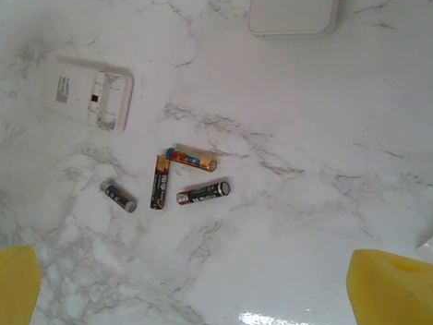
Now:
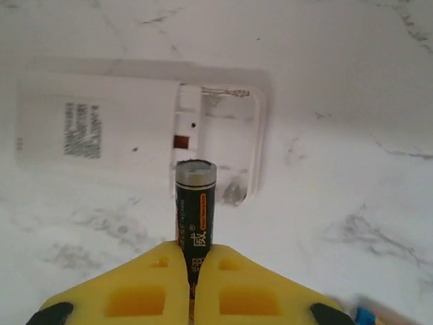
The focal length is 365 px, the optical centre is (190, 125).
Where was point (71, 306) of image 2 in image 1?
on the gripper
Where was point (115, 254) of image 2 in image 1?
[86, 164]
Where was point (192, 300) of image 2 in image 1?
on the gripper
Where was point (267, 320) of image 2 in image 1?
on the gripper
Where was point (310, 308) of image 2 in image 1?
on the gripper
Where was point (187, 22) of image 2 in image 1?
[102, 39]
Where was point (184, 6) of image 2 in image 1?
[100, 32]
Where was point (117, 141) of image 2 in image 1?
[74, 98]
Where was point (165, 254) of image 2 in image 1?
on the gripper
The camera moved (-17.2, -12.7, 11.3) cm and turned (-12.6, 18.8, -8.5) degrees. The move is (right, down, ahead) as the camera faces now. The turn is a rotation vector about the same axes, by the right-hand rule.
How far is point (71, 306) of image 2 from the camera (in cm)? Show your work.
Match in image 1: it moves with the camera, so can't triangulate
Estimated depth ≈ 6.2 cm
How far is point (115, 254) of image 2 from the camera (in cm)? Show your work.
Match in image 1: (86, 164)
Lens distortion: small
Corrected for the turn = (86, 164) rotated by (12.6, -18.8, 8.5) degrees = (-63, 54)
Shift in y = 54 - 254 = -200 px
Pixels from centre = 54 - 125 = -71 px
Depth = (focal length × move down - pixels from centre × move ahead) / shift = (365 × (-12.7) - (-71) × 11.3) / (-200) = (-4635.5 - (-802.3)) / (-200) = -3833.2 / (-200) = 19.2 cm
